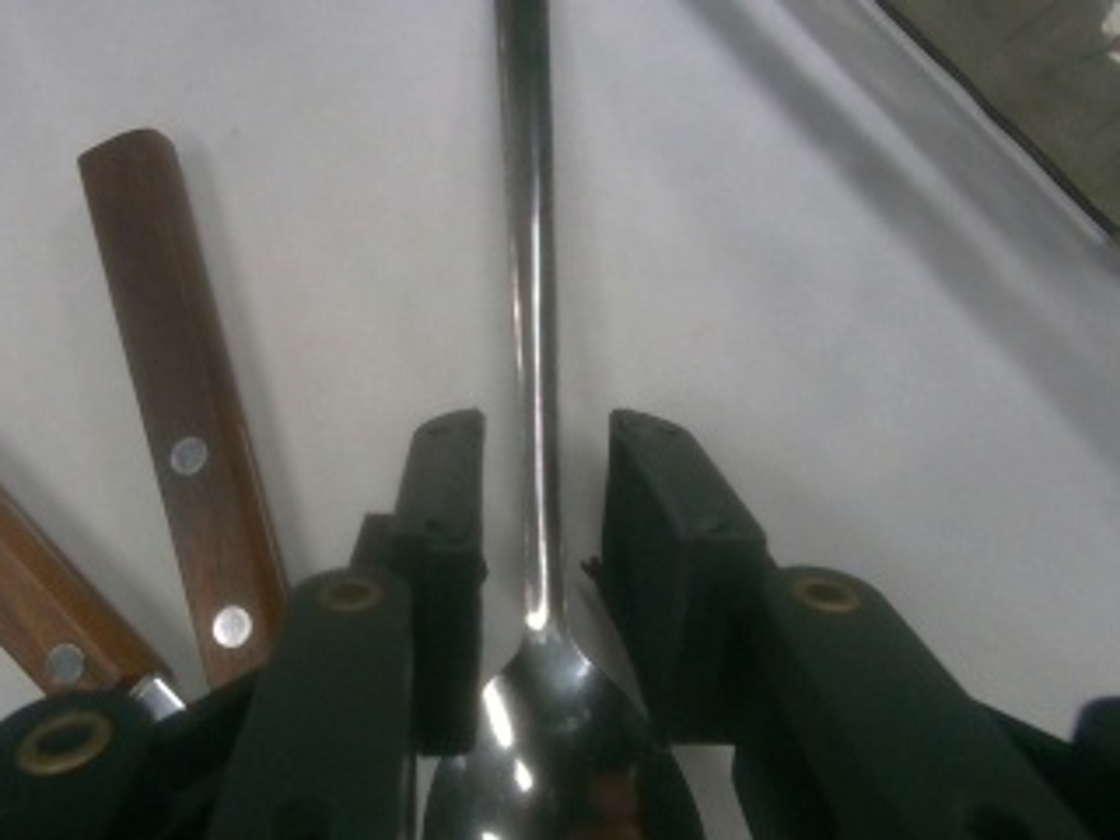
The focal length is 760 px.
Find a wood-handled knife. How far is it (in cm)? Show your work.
Location: (131, 166)
Endpoints: (144, 416), (236, 393)
Apparent size = √((236 - 144)² + (416 - 393)²) = 95 px
Actual size ≈ 1.5 cm
Depth = focal length × actual size / apparent size = 760 × 1.5 / 95 = 12.0 cm
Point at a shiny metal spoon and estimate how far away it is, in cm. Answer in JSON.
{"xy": [568, 775], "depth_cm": 8.1}
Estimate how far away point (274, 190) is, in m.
0.138
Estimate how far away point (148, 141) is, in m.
0.131
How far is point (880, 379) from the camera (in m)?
0.117
